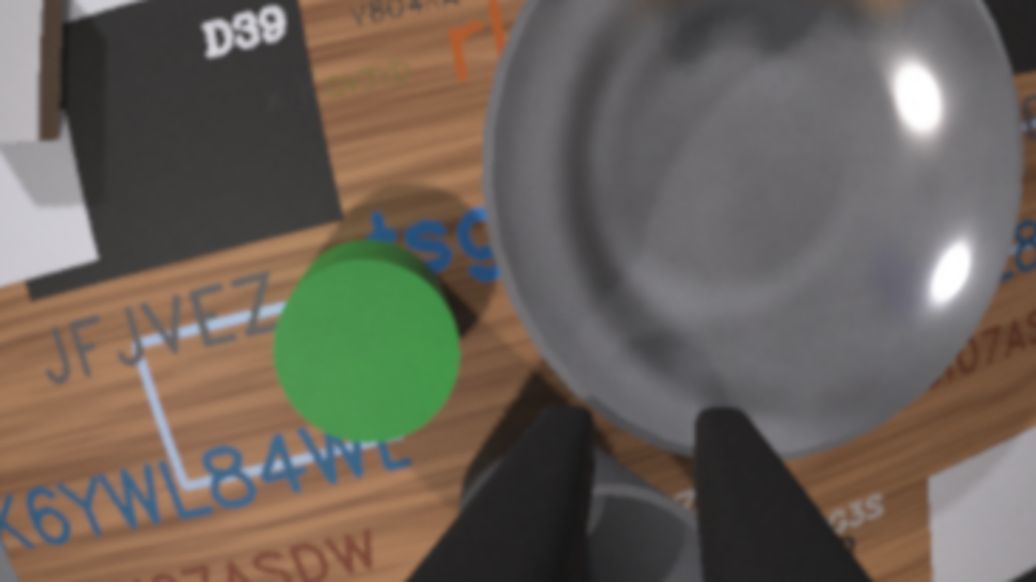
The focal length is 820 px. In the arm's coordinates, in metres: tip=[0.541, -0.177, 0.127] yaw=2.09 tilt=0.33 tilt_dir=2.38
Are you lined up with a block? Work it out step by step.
Block: pixel (15, 60)
Spot straight below the gripper: (515, 292)
Gap right in the picture: about -0.154 m
Gap up in the picture: about 0.069 m
Picture right, in the arm's axes = (cos(yaw), sin(yaw)) = (cos(2.09), sin(2.09)) = (-0.496, 0.868)
Picture up, in the arm's axes = (-sin(yaw), cos(yaw)) = (-0.868, -0.496)
Move = gap right * picture right + gap up * picture up = -0.154 * (-0.496, 0.868) + 0.069 * (-0.868, -0.496) = (0.016, -0.168) m
New position = tip + move = (0.541, -0.177) + (0.016, -0.168) = (0.557, -0.345) m
Length of the move = sqrt(0.016^2 + (-0.168)^2) = 0.169 m
Lined up (within 0.02 m)? 0.169 >= 0.02, so no
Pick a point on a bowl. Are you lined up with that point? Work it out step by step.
Bowl: pixel (752, 159)
Spot straight below the gripper: (515, 292)
Gap right in the picture: about 0.088 m
Gap up in the picture: about 0.036 m
Picture right, in the arm's axes = (cos(yaw), sin(yaw)) = (cos(2.09), sin(2.09)) = (-0.496, 0.868)
Picture up, in the arm's axes = (-sin(yaw), cos(yaw)) = (-0.868, -0.496)
Move = gap right * picture right + gap up * picture up = 0.088 * (-0.496, 0.868) + 0.036 * (-0.868, -0.496) = (-0.075, 0.059) m
New position = tip + move = (0.541, -0.177) + (-0.075, 0.059) = (0.466, -0.118) m
Length of the move = sqrt((-0.075)^2 + 0.059^2) = 0.095 m
Lined up (within 0.02 m)? 0.095 >= 0.02, so no
